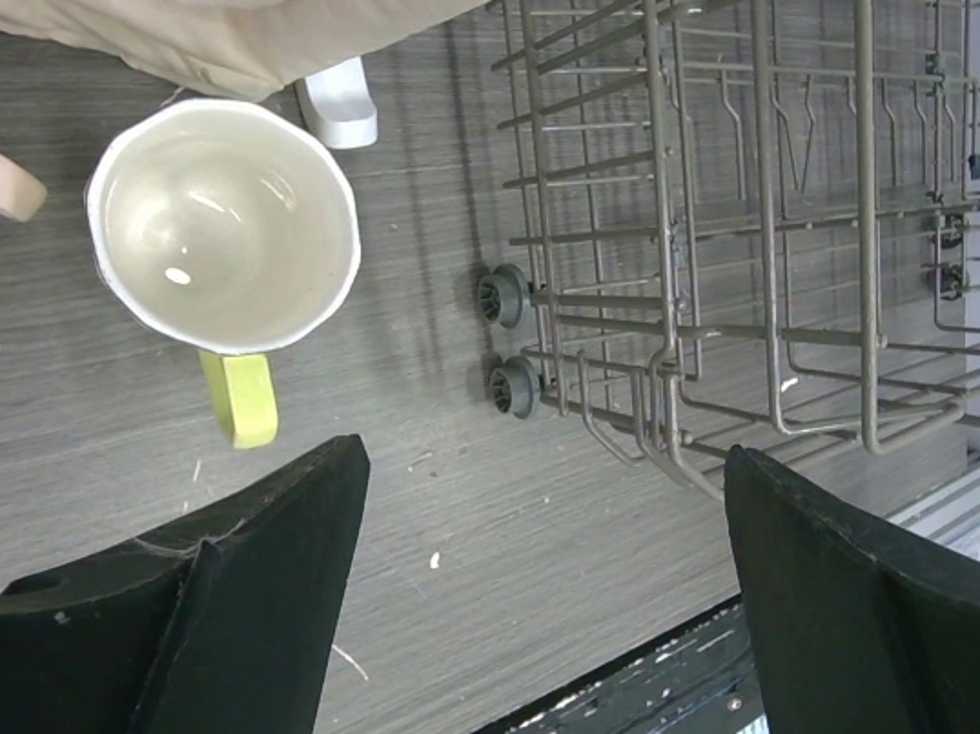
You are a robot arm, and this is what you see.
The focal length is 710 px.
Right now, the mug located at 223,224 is 24 cm from the gripper tips.
